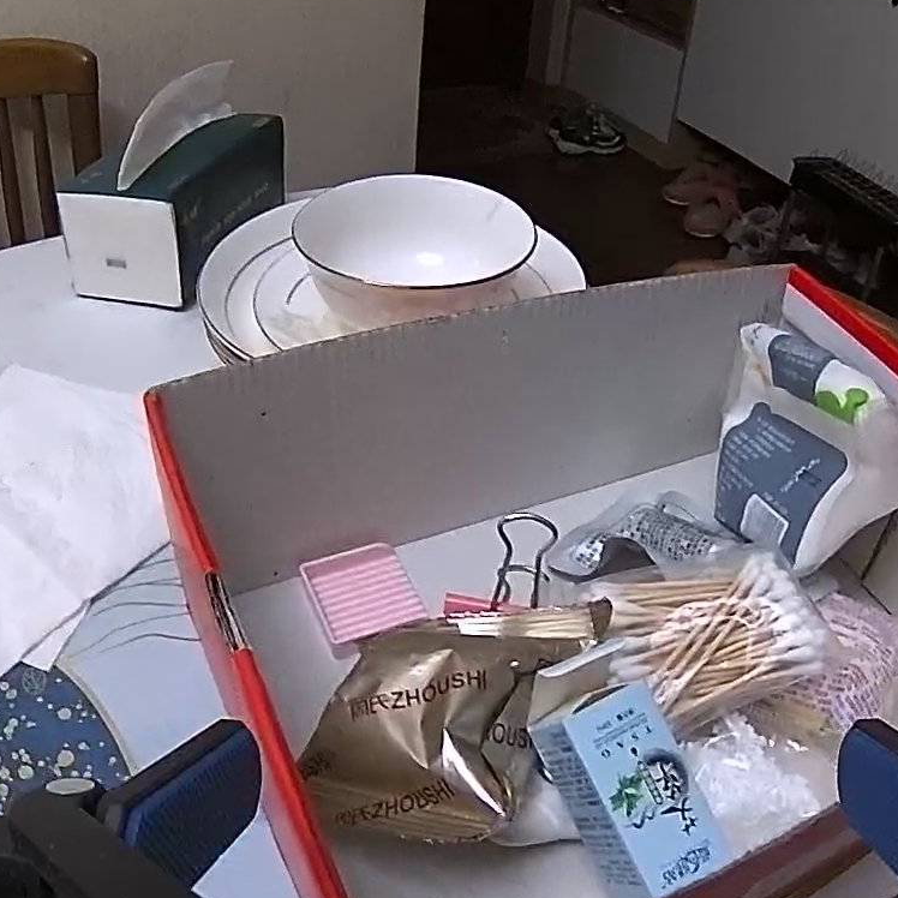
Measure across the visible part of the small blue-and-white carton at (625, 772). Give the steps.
Actual size ≈ 3.7 cm
Edges: (566, 803), (679, 746)
Size in the image = √((679 − 566)² + (803 − 746)²) = 127 px
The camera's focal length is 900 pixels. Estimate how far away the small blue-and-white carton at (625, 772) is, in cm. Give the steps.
Depth = focal length × actual size / size in the image = 900 × 3.7 / 127 = 26.2 cm
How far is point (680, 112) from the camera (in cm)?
249.0
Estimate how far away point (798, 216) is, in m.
2.12
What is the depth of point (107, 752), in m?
0.29
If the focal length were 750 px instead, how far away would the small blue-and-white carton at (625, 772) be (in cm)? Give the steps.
Depth = focal length × actual size / size in the image = 750 × 3.7 / 127 = 21.9 cm
